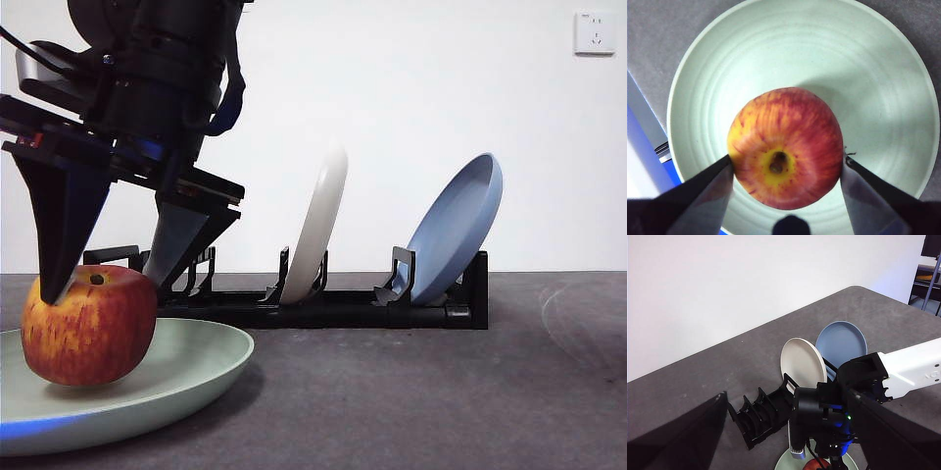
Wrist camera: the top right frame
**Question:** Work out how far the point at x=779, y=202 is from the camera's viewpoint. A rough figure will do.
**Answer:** 116 mm

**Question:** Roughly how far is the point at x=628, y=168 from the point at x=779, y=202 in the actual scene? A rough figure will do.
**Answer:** 187 mm

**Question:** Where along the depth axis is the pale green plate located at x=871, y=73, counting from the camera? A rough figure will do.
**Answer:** 167 mm

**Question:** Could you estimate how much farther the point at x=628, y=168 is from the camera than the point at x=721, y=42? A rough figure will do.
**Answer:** 51 mm

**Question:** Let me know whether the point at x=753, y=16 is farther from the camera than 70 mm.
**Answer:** Yes

